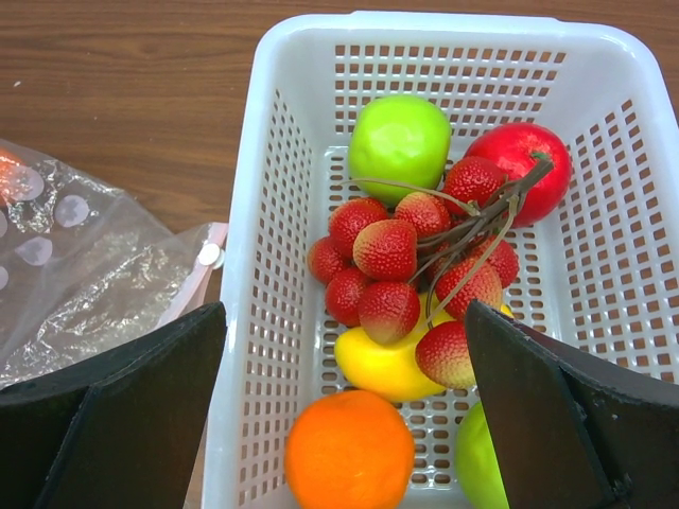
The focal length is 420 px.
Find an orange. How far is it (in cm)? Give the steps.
Position in the image: (350, 451)
Endpoints: (285, 449), (414, 449)
Apparent size = 414 - 285 = 129 px
Real size ≈ 7.2 cm
Depth = focal length * real size / apparent size = 420 * 7.2 / 129 = 23.4 cm
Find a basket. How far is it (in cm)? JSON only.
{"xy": [446, 27], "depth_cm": 27.6}
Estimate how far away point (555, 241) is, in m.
0.330
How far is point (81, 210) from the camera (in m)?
0.343
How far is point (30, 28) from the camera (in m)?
0.406
